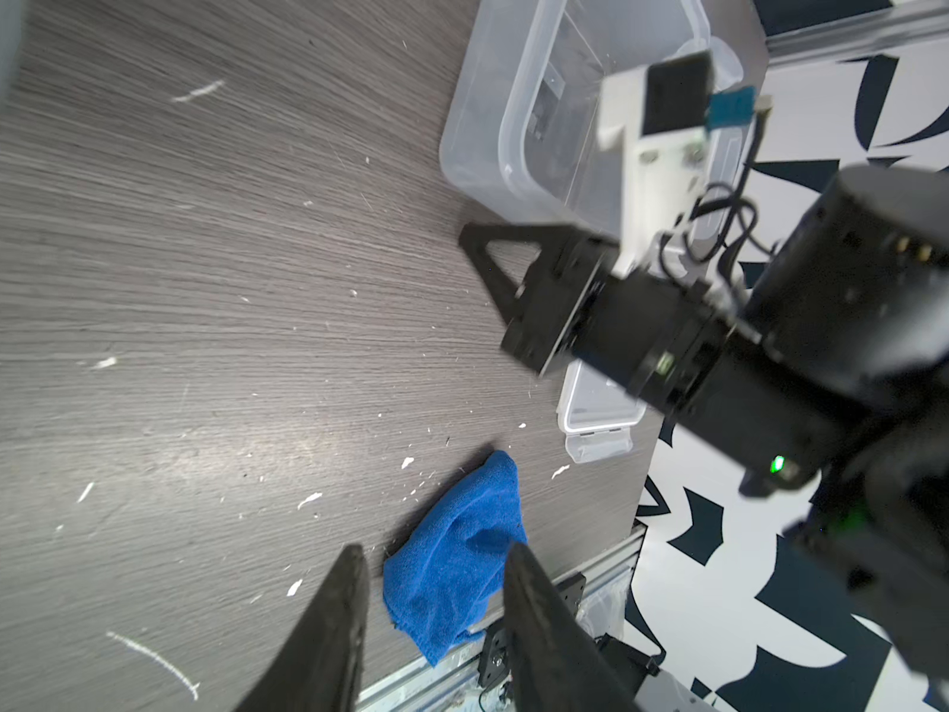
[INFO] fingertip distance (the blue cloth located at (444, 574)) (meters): 0.26
